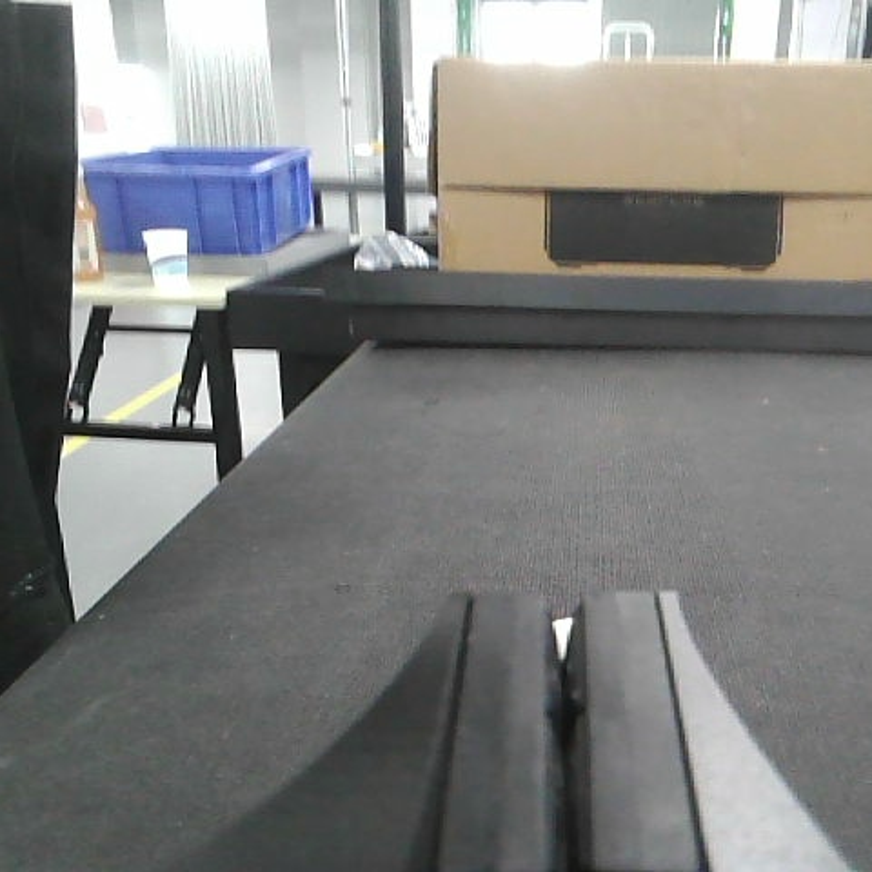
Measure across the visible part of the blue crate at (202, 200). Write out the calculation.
Real size ≈ 42.4 cm
Edge pixels: (93, 200), (311, 200)
Size in the image = 311 - 93 = 218 px
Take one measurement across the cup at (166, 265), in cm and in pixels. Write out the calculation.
Real size ≈ 9.8 cm
Edge pixels: (164, 228), (168, 288)
Size in the image = sqrt((168 - 164)^2 + (288 - 228)^2) = 60 px
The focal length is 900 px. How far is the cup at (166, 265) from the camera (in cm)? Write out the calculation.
Distance from the camera = focal length * real size / size in the image = 900 * 9.8 / 60 = 147.0 cm
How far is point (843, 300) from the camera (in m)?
0.914
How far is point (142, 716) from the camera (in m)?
0.365
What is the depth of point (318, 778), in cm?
7.5
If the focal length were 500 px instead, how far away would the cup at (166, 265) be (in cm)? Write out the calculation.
Distance from the camera = focal length * real size / size in the image = 500 * 9.8 / 60 = 81.7 cm
